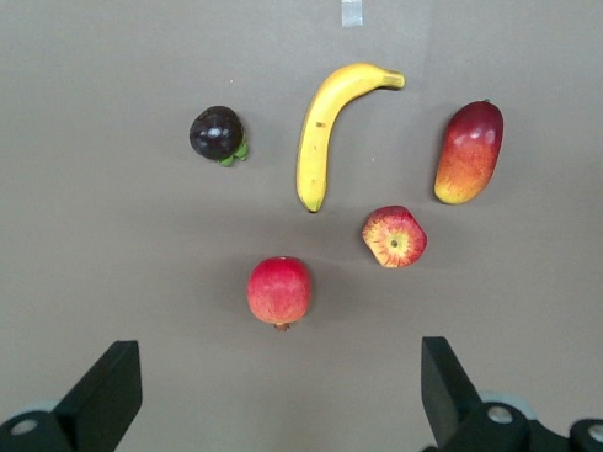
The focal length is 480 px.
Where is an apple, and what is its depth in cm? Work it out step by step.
Pixel: (395, 235)
Endpoints: (375, 210), (413, 263)
Size in pixels = sqrt((413 - 375)**2 + (263 - 210)**2) = 65 px
Real size ~ 7.2 cm
Distance = focal length * real size / size in pixels = 480 * 7.2 / 65 = 53.2 cm
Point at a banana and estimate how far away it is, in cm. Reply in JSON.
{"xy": [325, 129], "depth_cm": 54.1}
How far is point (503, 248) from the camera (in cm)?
58.5
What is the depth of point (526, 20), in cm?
54.9
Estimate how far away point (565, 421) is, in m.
0.612
